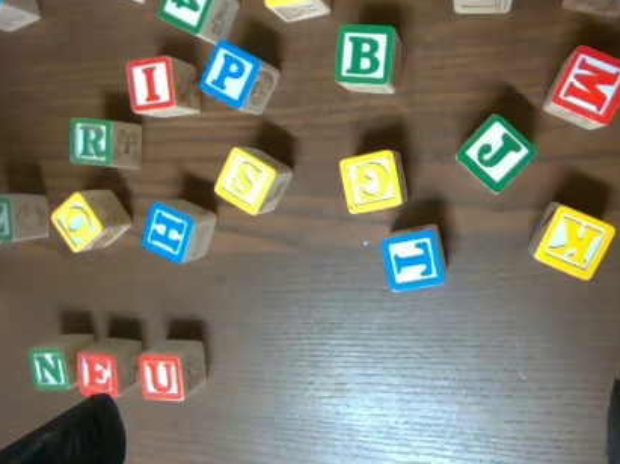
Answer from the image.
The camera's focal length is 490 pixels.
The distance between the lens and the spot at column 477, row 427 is 29.1 cm.
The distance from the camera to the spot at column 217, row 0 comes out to 28.6 cm.
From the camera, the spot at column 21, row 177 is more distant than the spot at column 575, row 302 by 11.0 cm.
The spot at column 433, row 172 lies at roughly 28.1 cm from the camera.
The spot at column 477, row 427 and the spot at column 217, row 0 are 29.6 cm apart.
